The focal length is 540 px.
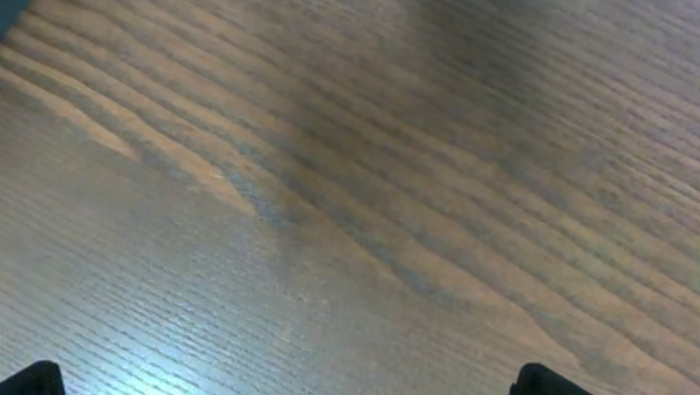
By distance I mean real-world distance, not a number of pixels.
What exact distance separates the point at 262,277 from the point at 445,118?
0.11 metres

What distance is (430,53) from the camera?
26.3 cm

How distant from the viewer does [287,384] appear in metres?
0.24

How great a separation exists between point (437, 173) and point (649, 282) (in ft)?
0.36

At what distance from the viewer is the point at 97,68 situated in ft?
0.80

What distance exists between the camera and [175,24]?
250 mm

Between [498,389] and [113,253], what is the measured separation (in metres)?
0.18

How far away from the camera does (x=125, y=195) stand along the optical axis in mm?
238

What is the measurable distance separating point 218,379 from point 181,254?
0.06 metres

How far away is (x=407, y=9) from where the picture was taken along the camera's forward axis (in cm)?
26.5

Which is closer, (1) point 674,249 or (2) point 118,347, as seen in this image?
(2) point 118,347

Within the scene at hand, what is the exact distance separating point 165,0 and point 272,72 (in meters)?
0.06

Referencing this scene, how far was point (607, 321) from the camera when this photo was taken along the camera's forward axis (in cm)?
25.9

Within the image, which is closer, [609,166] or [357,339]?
[357,339]

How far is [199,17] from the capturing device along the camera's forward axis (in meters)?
0.25

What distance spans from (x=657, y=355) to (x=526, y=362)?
2.36 inches

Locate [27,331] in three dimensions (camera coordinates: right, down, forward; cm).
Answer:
(-14.6, 6.1, 22.6)

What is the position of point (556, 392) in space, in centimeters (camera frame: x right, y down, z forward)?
(3.0, 2.9, 8.3)

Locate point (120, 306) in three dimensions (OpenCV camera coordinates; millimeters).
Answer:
(-104, 49, 232)

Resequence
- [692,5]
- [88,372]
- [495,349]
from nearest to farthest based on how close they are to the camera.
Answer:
[88,372] → [495,349] → [692,5]

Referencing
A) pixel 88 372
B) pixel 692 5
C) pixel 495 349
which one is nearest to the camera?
pixel 88 372

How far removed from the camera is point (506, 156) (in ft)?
0.86
